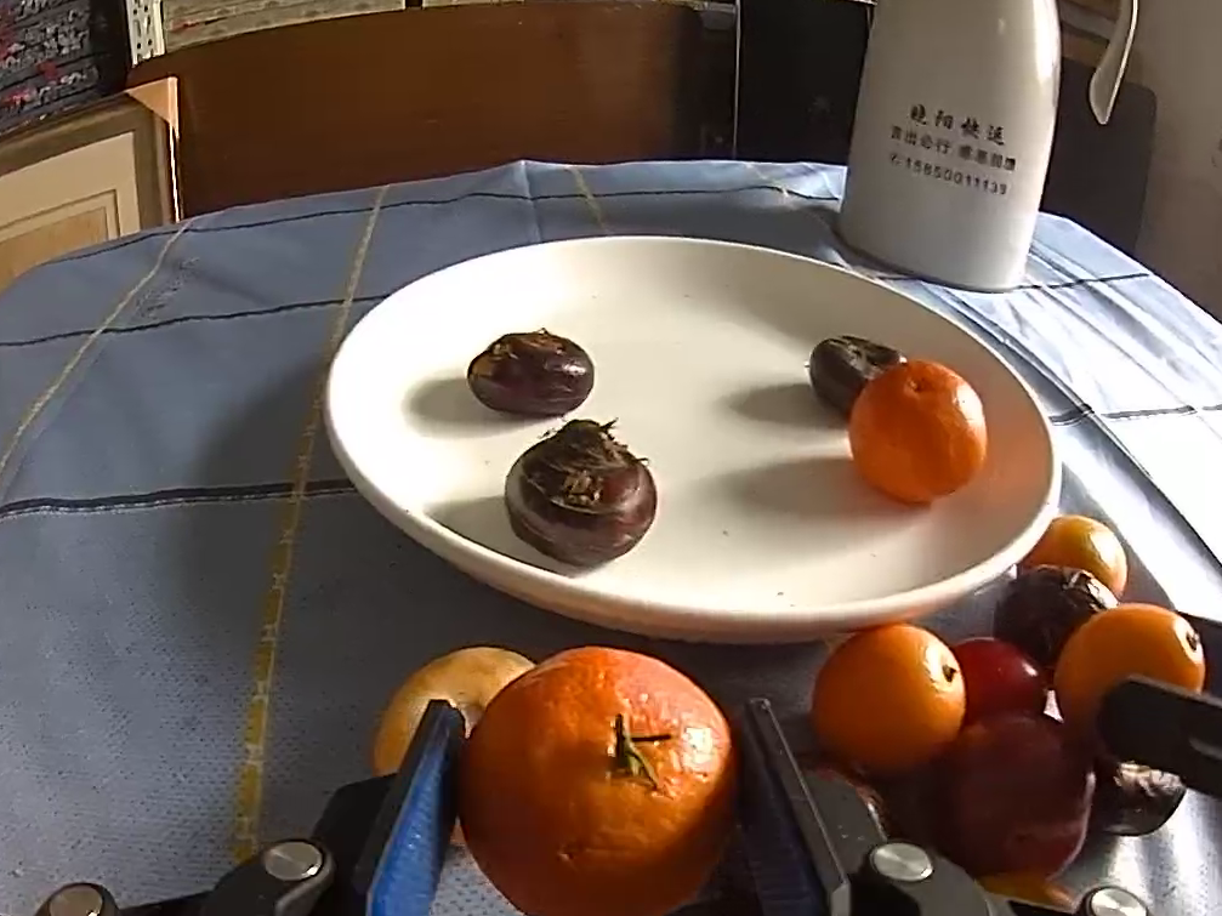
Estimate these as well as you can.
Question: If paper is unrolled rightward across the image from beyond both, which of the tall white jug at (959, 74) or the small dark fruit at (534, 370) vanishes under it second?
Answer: the tall white jug

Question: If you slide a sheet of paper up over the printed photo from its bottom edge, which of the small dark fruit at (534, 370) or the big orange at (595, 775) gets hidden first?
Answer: the big orange

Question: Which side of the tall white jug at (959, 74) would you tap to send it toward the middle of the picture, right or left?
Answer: right

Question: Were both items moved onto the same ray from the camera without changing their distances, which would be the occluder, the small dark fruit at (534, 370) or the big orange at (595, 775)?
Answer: the big orange

